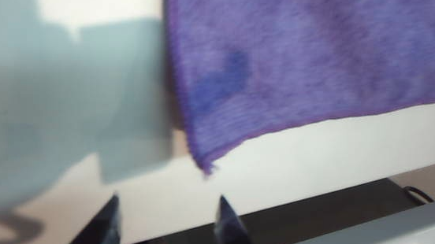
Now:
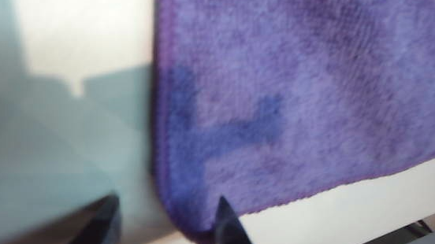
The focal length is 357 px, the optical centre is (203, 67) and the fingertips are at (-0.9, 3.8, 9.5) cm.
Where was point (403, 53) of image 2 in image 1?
out of view
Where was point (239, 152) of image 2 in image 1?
[234, 76]
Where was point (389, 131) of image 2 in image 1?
[368, 69]
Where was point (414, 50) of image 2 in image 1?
out of view
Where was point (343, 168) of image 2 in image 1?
[330, 103]
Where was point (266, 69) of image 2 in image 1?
[253, 2]
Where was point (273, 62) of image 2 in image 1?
out of view
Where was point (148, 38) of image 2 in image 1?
out of view
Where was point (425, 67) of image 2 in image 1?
[398, 13]
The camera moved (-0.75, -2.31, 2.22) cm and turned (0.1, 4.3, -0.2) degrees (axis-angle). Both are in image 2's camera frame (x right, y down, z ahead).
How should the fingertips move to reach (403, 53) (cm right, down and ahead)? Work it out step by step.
Match in image 1: out of view, so can't triangulate
Estimated depth ≈ 11.9 cm
Right of the camera = (x − centre x) × depth / focal length = (403 − 203) × 11.9 / 357 = 6.7 cm
Down from the camera = (y − centre y) × depth / focal length = (53 − 67) × 11.9 / 357 = -0.5 cm
From the fingertips = (right, down, depth) − fingertips = (6.7, -0.5, 11.9) − (-0.9, 3.8, 9.5) = (7.6, -4.3, 2.4) cm
Would the fingertips close on that exact spot? no
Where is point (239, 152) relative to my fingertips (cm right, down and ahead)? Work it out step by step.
Match in image 1: (234, 76)
Lens distortion: small
Without the rotation = (234, 76) rotated by (-0.1, -4.3, 0.2) degrees = (207, 77)
Disparity in y = 77 − 152 = -75 px
Pixels from centre = 77 − 67 = 10 px
Depth = (focal length × move down − pixels from centre × move ahead) / disparity = (357 × (-2.31) − 10 × 2.22) / (-75) = (-824.67 − 22.2) / (-75) = -846.87 / (-75) = 11.3 cm
Right of the camera = (x − centre x) × depth / focal length = (239 − 203) × 11.3 / 357 = 1.1 cm
Down from the camera = (y − centre y) × depth / focal length = (152 − 67) × 11.3 / 357 = 2.7 cm
From the fingertips = (right, down, depth) − fingertips = (1.1, 2.7, 11.3) − (-0.9, 3.8, 9.5) = (2.0, -1.1, 1.8) cm
Would the fingertips close on that exact spot? no
